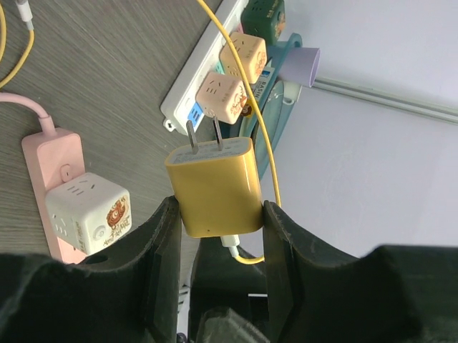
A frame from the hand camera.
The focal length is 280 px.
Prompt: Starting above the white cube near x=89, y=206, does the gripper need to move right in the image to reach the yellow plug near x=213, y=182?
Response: yes

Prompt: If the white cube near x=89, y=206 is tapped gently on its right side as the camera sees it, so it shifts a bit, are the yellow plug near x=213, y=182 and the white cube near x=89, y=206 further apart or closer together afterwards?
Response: further apart

